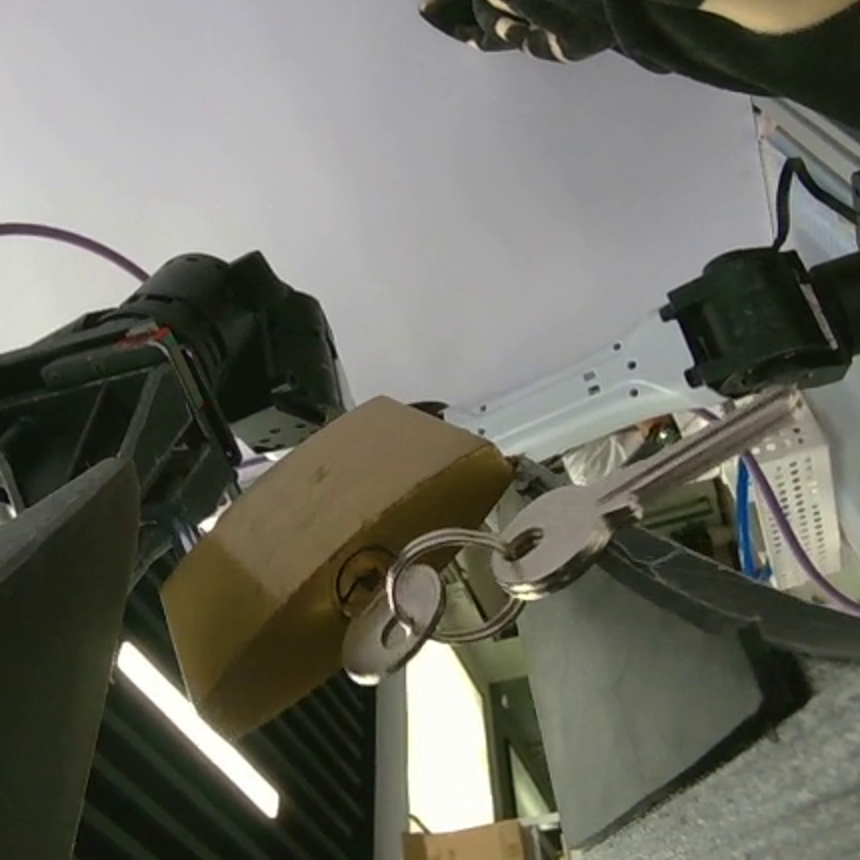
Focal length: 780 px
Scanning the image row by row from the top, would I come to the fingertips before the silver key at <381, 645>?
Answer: Yes.
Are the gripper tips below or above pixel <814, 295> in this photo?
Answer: In the photo, the gripper tips are below pixel <814, 295>.
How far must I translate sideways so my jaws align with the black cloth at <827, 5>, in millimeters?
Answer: 246 millimeters right to line up with the black cloth at <827, 5>.
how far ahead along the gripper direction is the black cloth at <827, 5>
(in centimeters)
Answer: Roughly 29.7 centimeters ahead of the tips.
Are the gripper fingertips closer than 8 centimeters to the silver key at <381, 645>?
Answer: Yes
